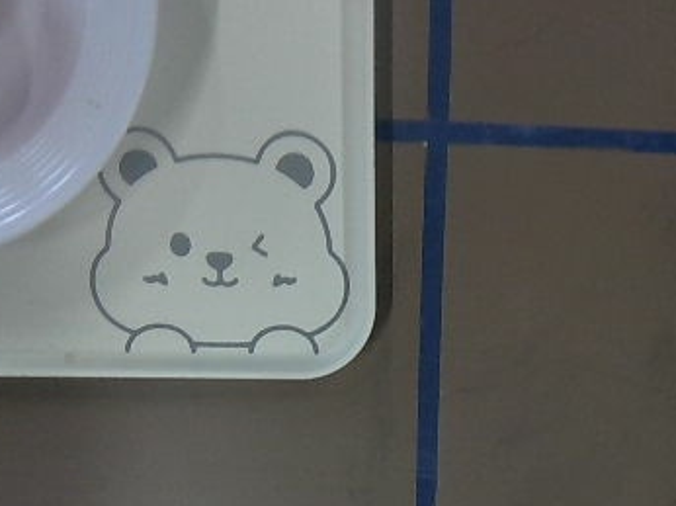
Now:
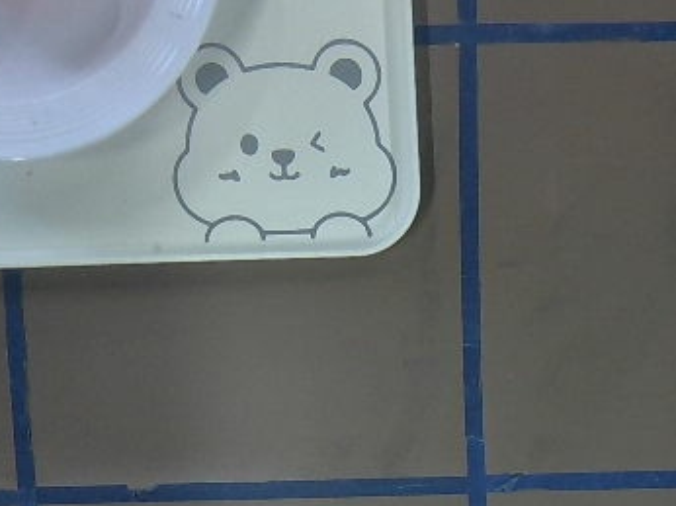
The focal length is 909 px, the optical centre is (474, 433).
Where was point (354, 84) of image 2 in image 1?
[304, 183]
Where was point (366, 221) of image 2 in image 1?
[313, 337]
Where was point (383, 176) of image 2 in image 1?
[335, 288]
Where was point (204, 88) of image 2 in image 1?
[129, 179]
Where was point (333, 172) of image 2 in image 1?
[276, 281]
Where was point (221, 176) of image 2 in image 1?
[146, 279]
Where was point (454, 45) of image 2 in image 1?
[421, 145]
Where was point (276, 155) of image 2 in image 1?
[211, 258]
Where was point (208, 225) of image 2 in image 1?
[129, 333]
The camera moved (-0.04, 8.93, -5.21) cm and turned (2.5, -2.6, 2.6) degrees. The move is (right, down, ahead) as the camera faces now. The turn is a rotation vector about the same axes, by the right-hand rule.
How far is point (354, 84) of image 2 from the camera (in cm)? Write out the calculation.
In image 1: (304, 183)
Lens distortion: small
Corrected for the turn = (304, 183) rotated by (-2.5, 2.6, -2.6) degrees = (338, 234)
Parallax in y = 234 − 84 = 150 px
Pixels from centre = 234 − 433 = -199 px
Depth = (focal length × move down − pixels from centre × move ahead) / parallax = (909 × 8.93 − (-199) × (-5.21)) / 150 = (8117.37 − 1036.79) / 150 = 7080.58 / 150 = 47.2 cm
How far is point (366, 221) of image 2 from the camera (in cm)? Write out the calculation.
In image 1: (313, 337)
Lens distortion: small
Corrected for the turn = (313, 337) rotated by (-2.5, 2.6, -2.6) degrees = (352, 384)
Parallax in y = 384 − 221 = 163 px
Pixels from centre = 384 − 433 = -49 px
Depth = (focal length × move down − pixels from centre × move ahead) / parallax = (909 × 8.93 − (-49) × (-5.21)) / 163 = (8117.37 − 255.29) / 163 = 7862.08 / 163 = 48.2 cm
